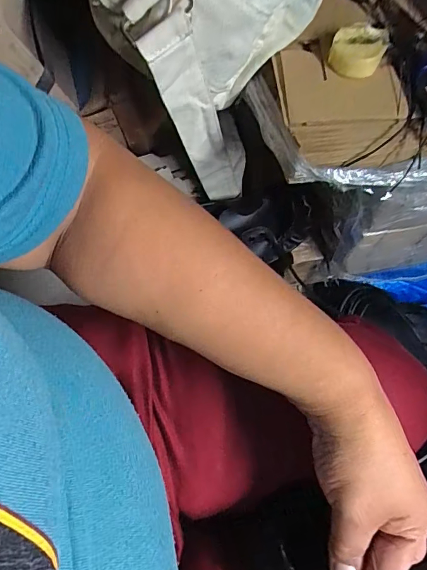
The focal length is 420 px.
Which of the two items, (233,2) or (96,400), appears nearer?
(96,400)

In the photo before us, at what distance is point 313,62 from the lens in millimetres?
390

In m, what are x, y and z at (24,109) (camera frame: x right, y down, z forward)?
(-0.086, -0.080, 0.192)

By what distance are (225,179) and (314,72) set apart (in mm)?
198

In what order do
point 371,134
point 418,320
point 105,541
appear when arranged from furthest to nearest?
point 418,320 → point 371,134 → point 105,541

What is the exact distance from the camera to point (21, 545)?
119mm

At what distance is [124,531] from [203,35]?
36.3 cm

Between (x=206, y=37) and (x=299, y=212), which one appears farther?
(x=299, y=212)

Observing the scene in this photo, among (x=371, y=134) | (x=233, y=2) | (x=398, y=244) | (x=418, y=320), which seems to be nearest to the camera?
(x=233, y=2)

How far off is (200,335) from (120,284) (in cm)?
5.2

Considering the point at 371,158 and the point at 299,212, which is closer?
the point at 371,158

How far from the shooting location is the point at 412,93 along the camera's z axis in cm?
37.7

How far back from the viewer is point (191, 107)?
0.413 m

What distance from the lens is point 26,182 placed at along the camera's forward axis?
185mm

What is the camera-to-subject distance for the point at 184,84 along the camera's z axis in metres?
0.381

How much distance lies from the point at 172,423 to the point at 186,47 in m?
0.296

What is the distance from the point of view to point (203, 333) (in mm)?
233

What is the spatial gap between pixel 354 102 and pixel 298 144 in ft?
0.197

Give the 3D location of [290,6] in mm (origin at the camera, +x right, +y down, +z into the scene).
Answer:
(67, -245, 371)

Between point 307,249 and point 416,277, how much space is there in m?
0.281

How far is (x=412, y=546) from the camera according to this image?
0.769 feet

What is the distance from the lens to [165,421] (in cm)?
29.7

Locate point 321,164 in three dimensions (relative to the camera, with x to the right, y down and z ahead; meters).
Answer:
(0.100, -0.111, 0.390)
